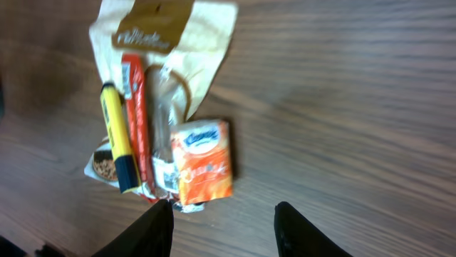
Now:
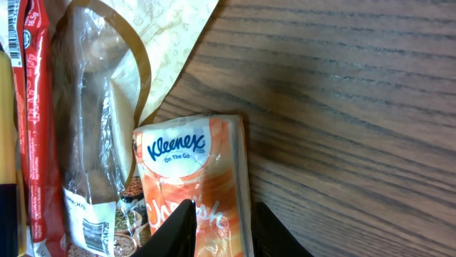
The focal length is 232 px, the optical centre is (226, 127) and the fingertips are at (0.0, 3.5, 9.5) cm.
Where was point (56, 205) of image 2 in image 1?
[149, 165]
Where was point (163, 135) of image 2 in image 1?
[192, 132]
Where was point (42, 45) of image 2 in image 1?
[141, 88]
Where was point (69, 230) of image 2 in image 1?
[155, 178]
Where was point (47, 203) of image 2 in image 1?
[146, 164]
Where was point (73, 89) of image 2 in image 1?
[154, 107]
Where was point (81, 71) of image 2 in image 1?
[158, 99]
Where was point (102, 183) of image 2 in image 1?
[170, 154]
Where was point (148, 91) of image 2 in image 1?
[190, 104]
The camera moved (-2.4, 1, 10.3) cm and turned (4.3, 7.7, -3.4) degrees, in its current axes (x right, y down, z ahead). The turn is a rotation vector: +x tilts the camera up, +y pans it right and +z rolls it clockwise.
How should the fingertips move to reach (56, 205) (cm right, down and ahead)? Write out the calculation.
In image 1: (149, 165)
Lens distortion: too large to triangulate
Estimated depth ≈ 11.8 cm
Right of the camera = (x - centre x) * depth / focal length = (56 - 226) * 11.8 / 232 = -8.6 cm
Down from the camera = (y - centre y) * depth / focal length = (205 - 127) * 11.8 / 232 = 4.0 cm
From the fingertips = (right, down, depth) - fingertips = (-8.6, 4.0, 11.8) - (0.0, 3.5, 9.5) = (-8.6, 0.5, 2.3) cm
Would the fingertips close on that exact spot? no
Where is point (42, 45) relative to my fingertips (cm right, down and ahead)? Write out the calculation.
In image 1: (141, 88)
Lens distortion: small
Corrected for the turn = (141, 88) rotated by (-4.3, -7.7, 3.4) degrees = (107, 98)
Disparity in x = 107 - 42 = 65 px
Pixels from centre = 107 - 226 = -119 px
Depth = (focal length * move right - pixels from centre * move ahead) / disparity = (232 * (-2.4) - (-119) * 10.3) / 65 = (-556.8 - (-1225.7)) / 65 = 668.9 / 65 = 10.3 cm
Right of the camera = (x - centre x) * depth / focal length = (42 - 226) * 10.3 / 232 = -8.2 cm
Down from the camera = (y - centre y) * depth / focal length = (45 - 127) * 10.3 / 232 = -3.6 cm
From the fingertips = (right, down, depth) - fingertips = (-8.2, -3.6, 10.3) - (0.0, 3.5, 9.5) = (-8.2, -7.1, 0.8) cm
Would the fingertips close on that exact spot? no
